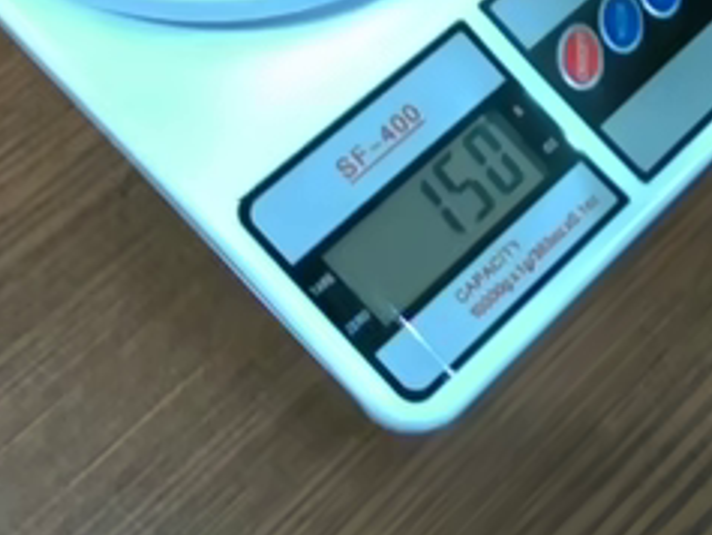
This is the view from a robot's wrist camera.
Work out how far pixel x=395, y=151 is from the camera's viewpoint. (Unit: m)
0.209 m
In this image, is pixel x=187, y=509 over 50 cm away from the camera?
No
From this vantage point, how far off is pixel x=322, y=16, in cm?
21.5 cm
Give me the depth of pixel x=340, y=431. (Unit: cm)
21.3 cm
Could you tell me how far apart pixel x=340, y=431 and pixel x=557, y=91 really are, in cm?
9.0 cm
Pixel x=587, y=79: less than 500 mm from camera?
Yes
